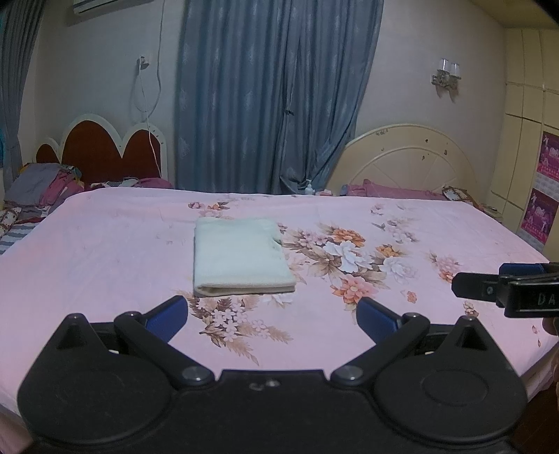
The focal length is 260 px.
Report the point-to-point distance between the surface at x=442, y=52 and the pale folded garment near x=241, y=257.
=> 259.4 cm
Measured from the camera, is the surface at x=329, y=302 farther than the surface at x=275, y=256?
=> no
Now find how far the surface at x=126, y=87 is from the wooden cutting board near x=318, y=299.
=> not in this picture
